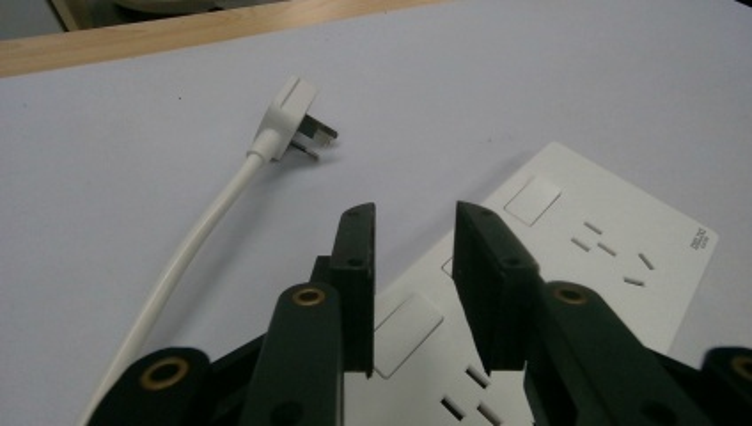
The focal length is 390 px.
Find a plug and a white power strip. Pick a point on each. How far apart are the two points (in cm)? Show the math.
Plug: pixel (288, 121), depth ~ 18.6 cm
White power strip: pixel (609, 242), depth ~ 16.1 cm
Offset in the image plane ~ 15.1 cm
Depth offset = 18.6 - 16.1 = 2.5 cm
Straight-line distance = sqrt(offset in the image plane**2 + depth offset**2) = sqrt(15.1**2 + 2.5**2) = 15.3 cm
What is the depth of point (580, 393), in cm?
5.4
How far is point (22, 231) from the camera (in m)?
0.17
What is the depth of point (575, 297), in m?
0.07
